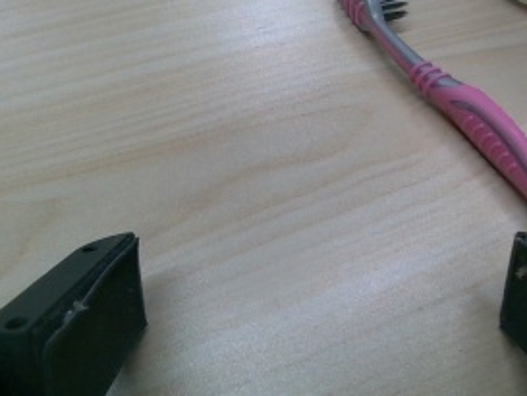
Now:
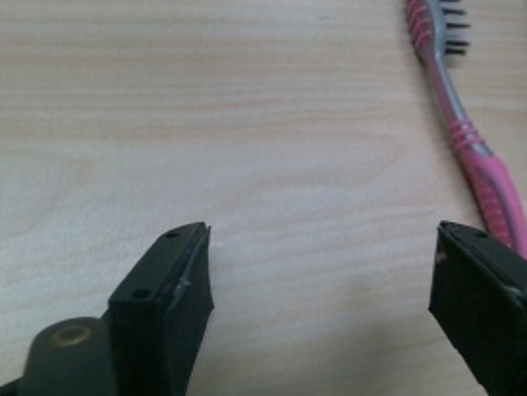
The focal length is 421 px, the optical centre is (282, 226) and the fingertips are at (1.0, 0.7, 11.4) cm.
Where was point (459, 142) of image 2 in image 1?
[424, 84]
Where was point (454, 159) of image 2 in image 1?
[428, 106]
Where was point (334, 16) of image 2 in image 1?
[271, 24]
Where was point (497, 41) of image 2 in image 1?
[439, 0]
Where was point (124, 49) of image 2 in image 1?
[79, 100]
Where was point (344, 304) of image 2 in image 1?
[345, 275]
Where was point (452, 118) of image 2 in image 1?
[410, 66]
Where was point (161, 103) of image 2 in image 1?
[119, 134]
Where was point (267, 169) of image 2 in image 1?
[234, 162]
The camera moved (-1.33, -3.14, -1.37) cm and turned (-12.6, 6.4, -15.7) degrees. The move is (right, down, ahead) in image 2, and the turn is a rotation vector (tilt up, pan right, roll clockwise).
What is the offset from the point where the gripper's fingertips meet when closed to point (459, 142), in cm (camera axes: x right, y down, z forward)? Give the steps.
Same point in image 1: (424, 84)
Lens distortion: small
Corrected for the turn = (424, 84) rotated by (12.6, -6.4, 15.7) degrees = (432, 22)
Shift in y = 22 − 142 = -120 px
Pixels from centre = 22 − 226 = -204 px
Depth = (focal length × move down − pixels from centre × move ahead) ÷ shift = (421 × (-3.14) − (-204) × (-1.37)) ÷ (-120) = (-1321.94 − 279.48) ÷ (-120) = -1601.42 ÷ (-120) = 13.3 cm
Right of the camera = (x − centre x) × depth ÷ focal length = (459 − 282) × 13.3 ÷ 421 = 5.6 cm
Down from the camera = (y − centre y) × depth ÷ focal length = (142 − 226) × 13.3 ÷ 421 = -2.7 cm
From the fingertips = (right, down, depth) − fingertips = (5.6, -2.7, 13.3) − (1.0, 0.7, 11.4) = (4.6, -3.4, 1.9) cm
Would the fingertips close on that exact spot? no
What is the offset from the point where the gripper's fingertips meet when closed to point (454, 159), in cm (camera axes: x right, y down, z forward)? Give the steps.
Same point in image 1: (428, 106)
Lens distortion: small
Corrected for the turn = (428, 106) rotated by (12.6, -6.4, 15.7) degrees = (428, 47)
Shift in y = 47 − 159 = -112 px
Pixels from centre = 47 − 226 = -179 px
Depth = (focal length × move down − pixels from centre × move ahead) ÷ shift = (421 × (-3.14) − (-179) × (-1.37)) ÷ (-112) = (-1321.94 − 245.23) ÷ (-112) = -1567.17 ÷ (-112) = 14.0 cm
Right of the camera = (x − centre x) × depth ÷ focal length = (454 − 282) × 14.0 ÷ 421 = 5.7 cm
Down from the camera = (y − centre y) × depth ÷ focal length = (159 − 226) × 14.0 ÷ 421 = -2.2 cm
From the fingertips = (right, down, depth) − fingertips = (5.7, -2.2, 14.0) − (1.0, 0.7, 11.4) = (4.7, -2.9, 2.6) cm
Would the fingertips close on that exact spot? no
